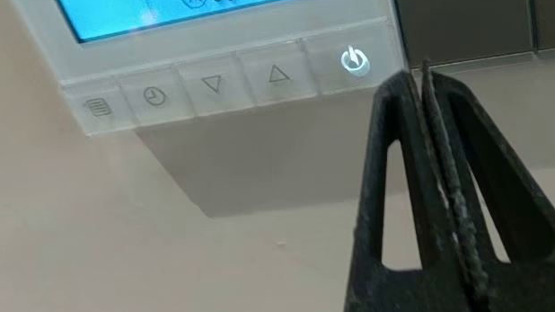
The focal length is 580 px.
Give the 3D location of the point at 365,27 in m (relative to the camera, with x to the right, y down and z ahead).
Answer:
(0.019, -0.028, 0.122)

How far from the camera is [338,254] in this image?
0.185m

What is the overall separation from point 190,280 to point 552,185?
0.398ft

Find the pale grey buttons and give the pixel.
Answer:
(277, 77)

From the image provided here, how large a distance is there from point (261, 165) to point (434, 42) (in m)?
0.067

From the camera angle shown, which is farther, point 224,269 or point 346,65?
point 224,269

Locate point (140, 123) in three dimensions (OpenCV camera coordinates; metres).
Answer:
(-0.033, -0.008, 0.148)

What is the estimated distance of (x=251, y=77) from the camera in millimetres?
134

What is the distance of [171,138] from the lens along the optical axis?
0.170 meters

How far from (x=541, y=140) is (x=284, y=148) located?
0.070 meters

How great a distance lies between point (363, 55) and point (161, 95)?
0.163ft

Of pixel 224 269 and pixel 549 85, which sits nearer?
pixel 549 85

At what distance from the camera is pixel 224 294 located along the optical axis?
0.205m

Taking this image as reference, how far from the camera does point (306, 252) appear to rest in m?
0.187

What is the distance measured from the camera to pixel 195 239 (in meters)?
0.193

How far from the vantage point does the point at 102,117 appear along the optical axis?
0.489 ft

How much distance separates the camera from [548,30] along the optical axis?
0.376 feet
